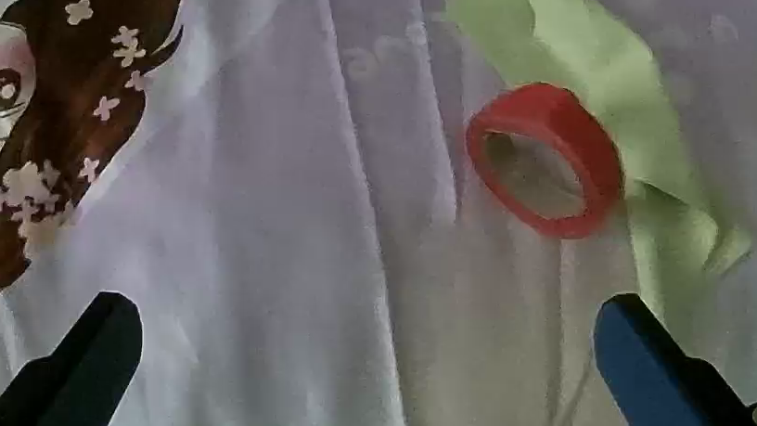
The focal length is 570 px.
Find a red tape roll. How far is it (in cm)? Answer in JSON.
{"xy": [544, 115], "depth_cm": 16.4}
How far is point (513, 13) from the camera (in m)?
0.230
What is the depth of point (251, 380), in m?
0.168
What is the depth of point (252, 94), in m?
0.208
